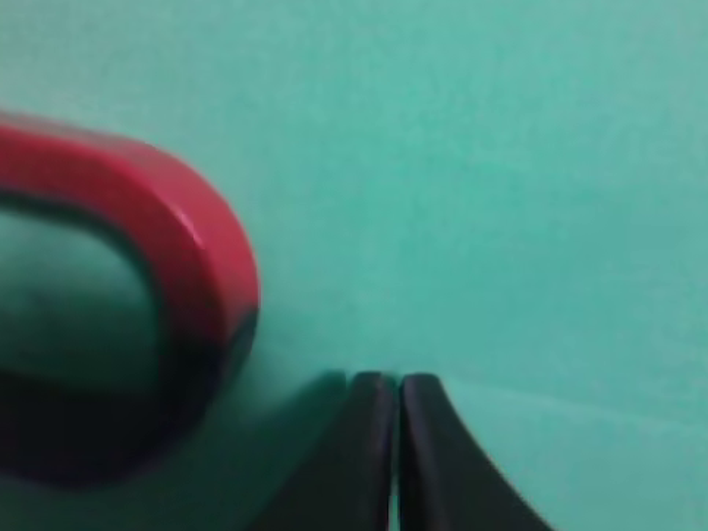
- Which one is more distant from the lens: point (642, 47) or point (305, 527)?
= point (642, 47)
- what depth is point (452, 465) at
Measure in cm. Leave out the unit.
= 8.7
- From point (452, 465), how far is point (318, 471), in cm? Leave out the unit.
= 1.6
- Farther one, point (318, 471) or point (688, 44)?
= point (688, 44)
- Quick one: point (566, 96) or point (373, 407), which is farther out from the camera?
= point (566, 96)
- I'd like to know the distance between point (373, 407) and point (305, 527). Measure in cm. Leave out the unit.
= 2.8
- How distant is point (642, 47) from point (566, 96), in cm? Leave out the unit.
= 1.6
